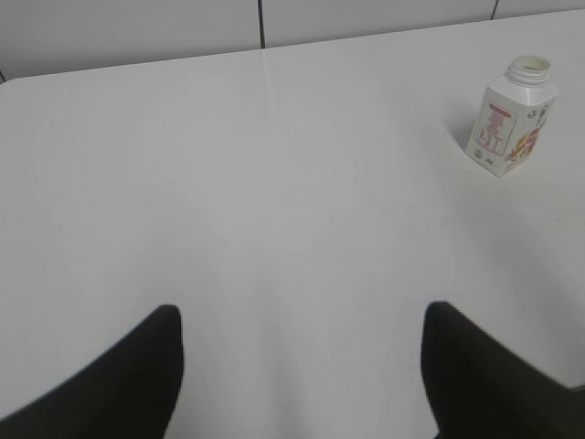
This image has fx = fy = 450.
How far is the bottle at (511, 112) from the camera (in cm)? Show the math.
Real span ~ 11.7 cm
Opposite edges: (487, 167), (537, 57)
Span in pixels = sqrt((537 - 487)**2 + (167 - 57)**2) = 121 px
Depth = focal length * real span / span in pixels = 450 * 11.7 / 121 = 43.5 cm
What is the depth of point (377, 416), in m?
0.32
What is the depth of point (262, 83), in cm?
62.9
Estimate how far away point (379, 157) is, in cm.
50.8
